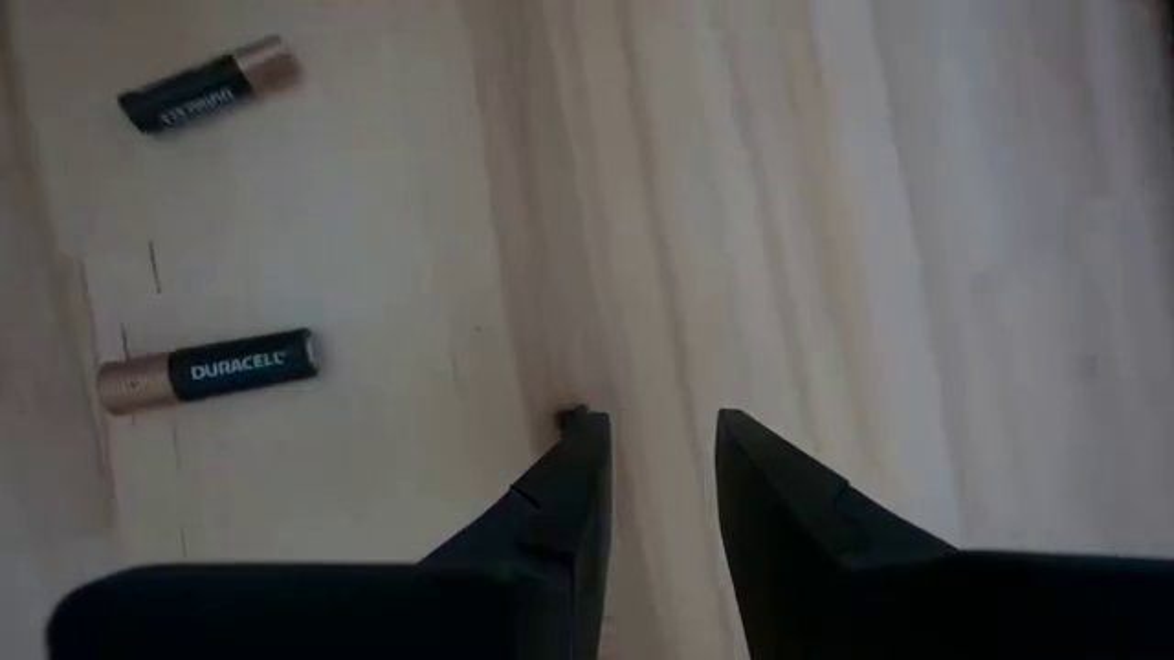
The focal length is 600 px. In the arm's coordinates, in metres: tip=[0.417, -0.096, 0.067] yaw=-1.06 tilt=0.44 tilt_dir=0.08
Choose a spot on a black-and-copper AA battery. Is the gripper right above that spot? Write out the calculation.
Black-and-copper AA battery: at (189, 374)
Spot straight below the gripper: (578, 404)
Gap right in the image ≈ -0.100 m
Gap up in the image ≈ 0.009 m
Image right, in the arm's axes = (cos(yaw), sin(yaw)) = (cos(-1.06), sin(-1.06)) = (0.489, -0.872)
Image up, in the arm's axes = (-sin(yaw), cos(yaw)) = (0.872, 0.489)
Move = gap right × image right + gap up × image up = -0.100 × (0.489, -0.872) + 0.009 × (0.872, 0.489) = (-0.041, 0.092) m
Target = tip + move = (0.417, -0.096) + (-0.041, 0.092) = (0.376, -0.004) m
Distance to move = √((-0.041)² + 0.092²) = 0.101 m
Lined up (within 0.02 m)? 0.101 ≥ 0.02, so no
